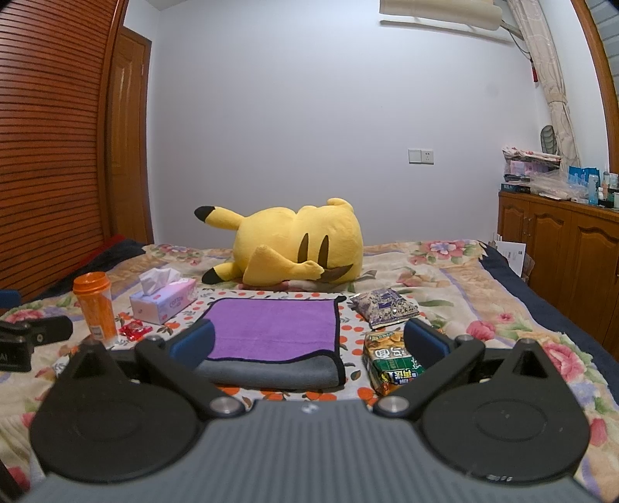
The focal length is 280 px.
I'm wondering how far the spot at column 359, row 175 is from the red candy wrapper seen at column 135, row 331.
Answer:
About 1.62 metres.
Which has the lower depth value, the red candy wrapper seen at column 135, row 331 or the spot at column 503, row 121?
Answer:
The red candy wrapper seen at column 135, row 331.
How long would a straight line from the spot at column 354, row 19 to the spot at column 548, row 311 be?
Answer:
About 2.07 metres.
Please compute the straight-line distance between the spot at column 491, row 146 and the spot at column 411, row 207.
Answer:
About 0.76 metres.
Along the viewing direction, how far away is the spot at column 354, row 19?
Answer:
About 1.51 metres.
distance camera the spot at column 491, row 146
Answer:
About 1.62 metres.
